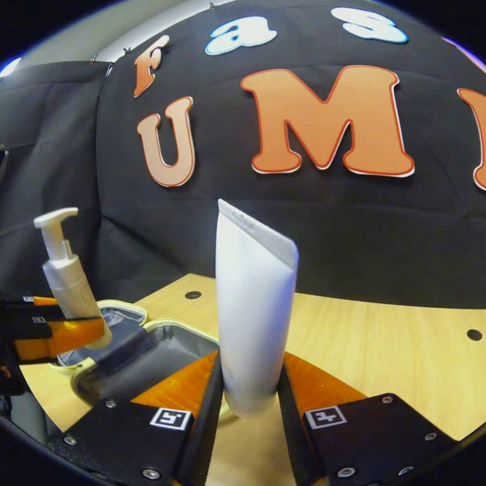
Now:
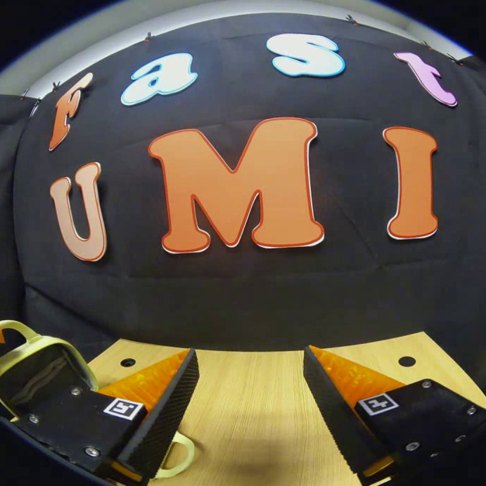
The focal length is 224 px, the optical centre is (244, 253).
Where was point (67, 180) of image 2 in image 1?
[156, 116]
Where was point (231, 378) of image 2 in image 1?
[297, 321]
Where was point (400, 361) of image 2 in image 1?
[468, 333]
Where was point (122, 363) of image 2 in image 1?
[186, 295]
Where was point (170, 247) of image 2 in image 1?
[260, 167]
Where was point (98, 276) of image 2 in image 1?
[179, 202]
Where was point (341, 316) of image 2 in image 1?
[422, 266]
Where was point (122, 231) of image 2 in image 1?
[209, 156]
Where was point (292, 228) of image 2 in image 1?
[383, 157]
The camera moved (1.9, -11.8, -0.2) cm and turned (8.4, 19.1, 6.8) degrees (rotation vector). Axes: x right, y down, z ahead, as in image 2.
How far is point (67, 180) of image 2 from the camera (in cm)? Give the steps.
Match in image 1: (156, 116)
Lens distortion: too large to triangulate
Depth by eye ≈ 45.7 cm
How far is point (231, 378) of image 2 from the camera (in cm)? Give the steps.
Match in image 1: (297, 321)
Lens distortion: too large to triangulate
Depth by eye ≈ 49.4 cm
